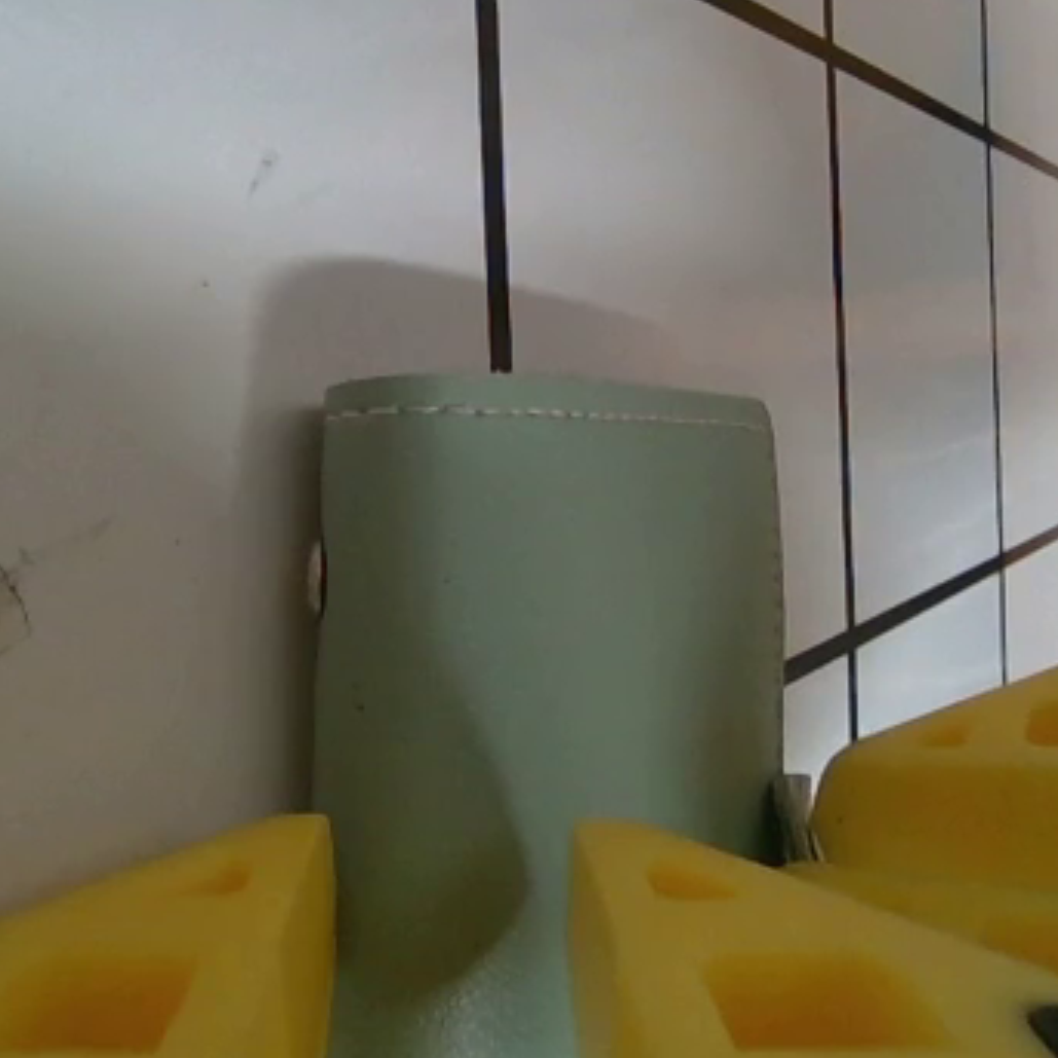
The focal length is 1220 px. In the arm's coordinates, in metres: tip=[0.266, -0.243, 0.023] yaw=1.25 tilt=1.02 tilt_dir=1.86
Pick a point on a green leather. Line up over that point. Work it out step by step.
Green leather: pixel (550, 624)
Where the gripper would land: (450, 874)
Offset right in the picture ≈ 0.009 m
Offset up in the picture ≈ 0.019 m
Picture right, in the arm's axes = (cos(yaw), sin(yaw)) = (cos(1.25), sin(1.25)) = (0.315, 0.949)
Picture up, in the arm's axes = (-sin(yaw), cos(yaw)) = (-0.949, 0.315)
Move = offset right × picture right + offset up × picture up = 0.009 × (0.315, 0.949) + 0.019 × (-0.949, 0.315) = (-0.015, 0.015) m
Goal = tip + move = (0.266, -0.243) + (-0.015, 0.015) = (0.251, -0.228) m
Distance to move = √((-0.015)² + 0.015²) = 0.021 m
Lined up to begin with (within 0.02 m)? 0.021 ≥ 0.02, so no
